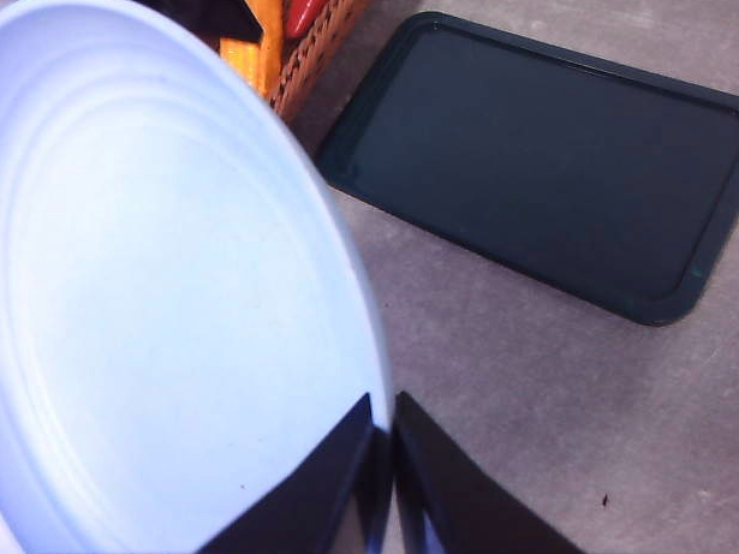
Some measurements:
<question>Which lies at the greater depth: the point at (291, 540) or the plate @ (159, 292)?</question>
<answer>The plate @ (159, 292).</answer>
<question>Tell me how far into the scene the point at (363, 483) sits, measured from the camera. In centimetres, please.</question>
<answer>Approximately 9.1 centimetres.</answer>
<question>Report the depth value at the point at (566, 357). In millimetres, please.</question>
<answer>Approximately 312 millimetres.</answer>
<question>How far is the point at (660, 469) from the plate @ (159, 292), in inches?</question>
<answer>Approximately 10.3 inches.</answer>
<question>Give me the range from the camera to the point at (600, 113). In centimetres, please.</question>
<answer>Approximately 35.8 centimetres.</answer>
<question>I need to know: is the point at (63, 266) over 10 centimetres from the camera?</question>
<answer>Yes.</answer>
